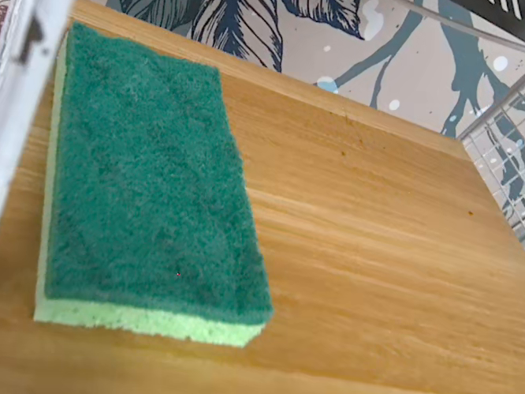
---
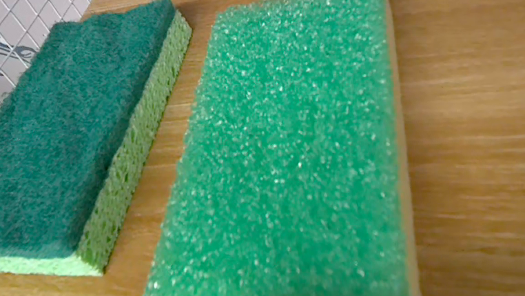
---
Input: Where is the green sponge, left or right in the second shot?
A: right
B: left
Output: B
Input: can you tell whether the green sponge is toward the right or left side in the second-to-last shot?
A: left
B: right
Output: A
